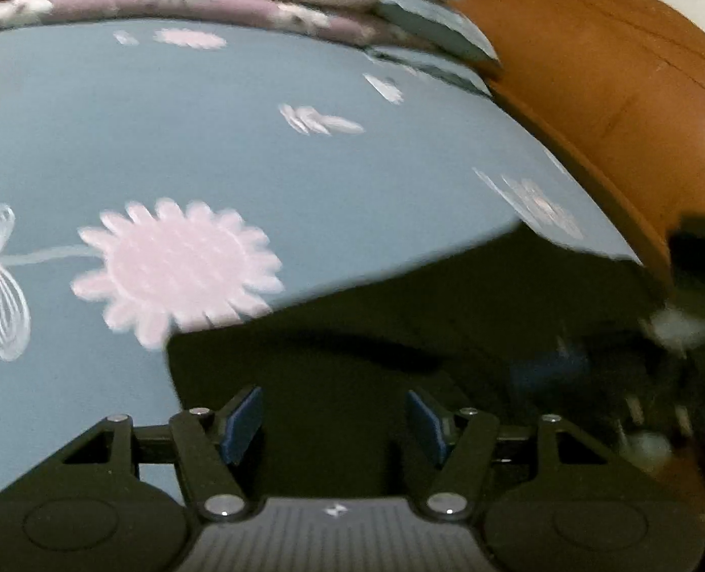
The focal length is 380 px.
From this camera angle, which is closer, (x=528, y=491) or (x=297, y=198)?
(x=528, y=491)

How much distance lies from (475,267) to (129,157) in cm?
33.5

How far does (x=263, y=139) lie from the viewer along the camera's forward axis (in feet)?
1.245

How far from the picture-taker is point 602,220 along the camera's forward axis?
700mm

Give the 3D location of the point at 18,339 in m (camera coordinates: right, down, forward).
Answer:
(-0.193, 0.028, 0.154)

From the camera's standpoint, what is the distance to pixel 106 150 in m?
0.285

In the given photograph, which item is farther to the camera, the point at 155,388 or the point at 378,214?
the point at 378,214

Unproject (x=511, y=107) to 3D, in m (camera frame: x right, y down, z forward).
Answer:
(0.482, -0.542, 0.984)

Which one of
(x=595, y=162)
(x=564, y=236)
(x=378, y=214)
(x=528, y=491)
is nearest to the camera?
(x=528, y=491)

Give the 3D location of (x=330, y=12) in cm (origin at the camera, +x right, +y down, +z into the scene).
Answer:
(-4.8, -73.0, 81.7)

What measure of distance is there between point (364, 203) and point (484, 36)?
3.263ft

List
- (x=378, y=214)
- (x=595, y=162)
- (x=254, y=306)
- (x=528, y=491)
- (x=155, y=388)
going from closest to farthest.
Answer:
(x=528, y=491), (x=155, y=388), (x=254, y=306), (x=378, y=214), (x=595, y=162)

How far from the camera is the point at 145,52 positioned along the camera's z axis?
1.541ft

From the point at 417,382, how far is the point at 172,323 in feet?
0.495

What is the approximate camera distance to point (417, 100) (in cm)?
69.4

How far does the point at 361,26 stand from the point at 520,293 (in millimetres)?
899

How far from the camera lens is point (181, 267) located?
0.235m

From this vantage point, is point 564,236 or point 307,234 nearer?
point 307,234

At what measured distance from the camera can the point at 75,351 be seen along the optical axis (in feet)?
0.553

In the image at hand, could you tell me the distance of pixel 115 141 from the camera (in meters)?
0.297

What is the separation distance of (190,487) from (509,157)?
2.529 feet

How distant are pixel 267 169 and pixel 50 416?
280 mm

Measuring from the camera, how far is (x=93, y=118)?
0.310 meters
